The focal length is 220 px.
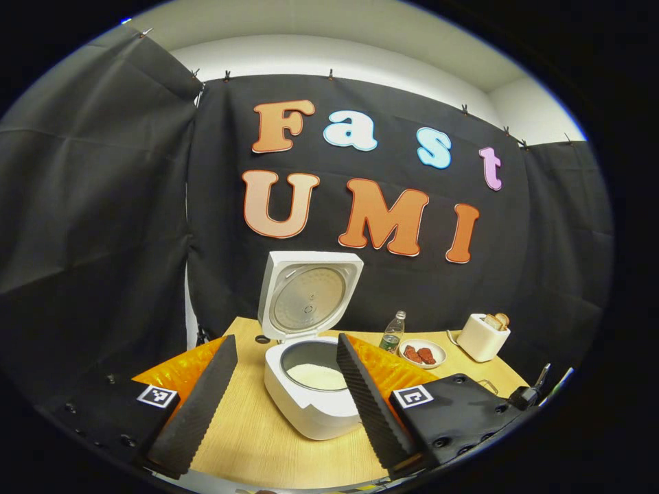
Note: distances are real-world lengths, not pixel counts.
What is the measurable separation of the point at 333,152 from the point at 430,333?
3.289 feet

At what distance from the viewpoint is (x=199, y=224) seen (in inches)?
33.11

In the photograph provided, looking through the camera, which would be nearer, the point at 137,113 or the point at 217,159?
the point at 137,113

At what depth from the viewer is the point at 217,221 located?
85.7 cm

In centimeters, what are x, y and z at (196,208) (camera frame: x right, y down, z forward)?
(-57.7, -20.1, 82.7)

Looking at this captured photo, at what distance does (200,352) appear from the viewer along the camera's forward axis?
102mm

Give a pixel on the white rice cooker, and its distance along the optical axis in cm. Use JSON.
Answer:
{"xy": [314, 414], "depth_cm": 24.5}

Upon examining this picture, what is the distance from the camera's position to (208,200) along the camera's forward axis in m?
0.83

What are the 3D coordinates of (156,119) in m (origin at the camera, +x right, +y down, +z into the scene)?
(-0.619, -0.573, 0.499)

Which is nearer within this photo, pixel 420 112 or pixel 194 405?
pixel 194 405

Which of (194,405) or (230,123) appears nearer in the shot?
(194,405)

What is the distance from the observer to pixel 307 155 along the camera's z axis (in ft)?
2.72

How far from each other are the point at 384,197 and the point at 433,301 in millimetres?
584

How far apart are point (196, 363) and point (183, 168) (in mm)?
991

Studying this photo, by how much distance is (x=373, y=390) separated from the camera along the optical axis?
0.265ft

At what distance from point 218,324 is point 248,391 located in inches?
25.18

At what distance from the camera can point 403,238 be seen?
885mm

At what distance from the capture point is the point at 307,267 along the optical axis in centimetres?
42.3
